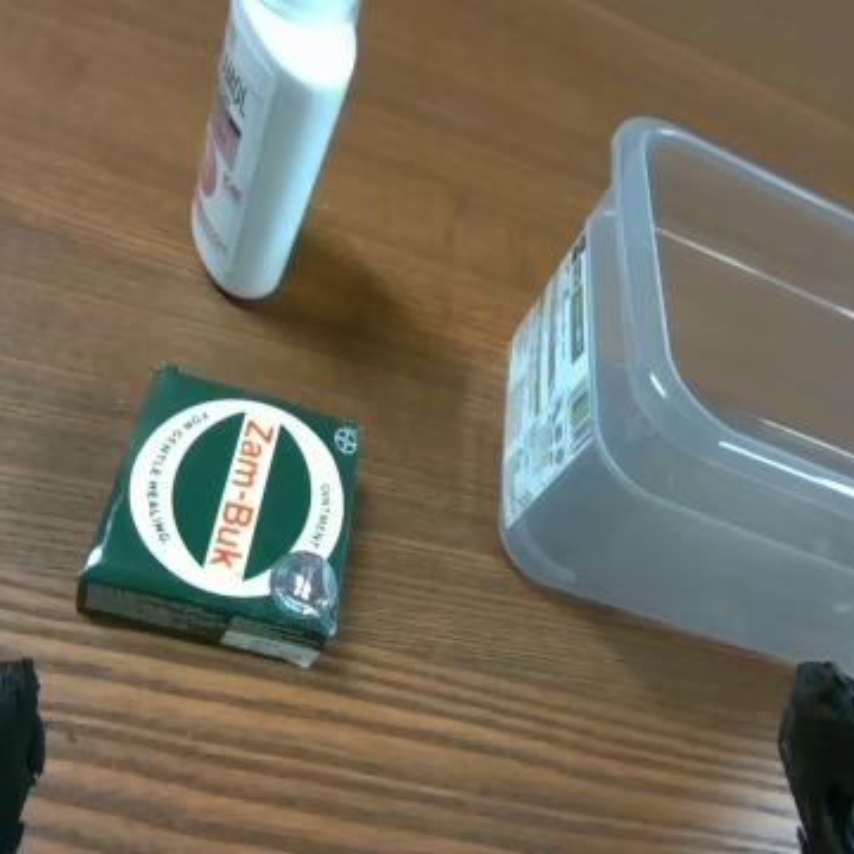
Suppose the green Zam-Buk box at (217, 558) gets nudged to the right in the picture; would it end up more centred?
yes
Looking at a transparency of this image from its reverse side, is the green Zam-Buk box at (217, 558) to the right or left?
right
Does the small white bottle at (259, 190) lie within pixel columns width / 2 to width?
no
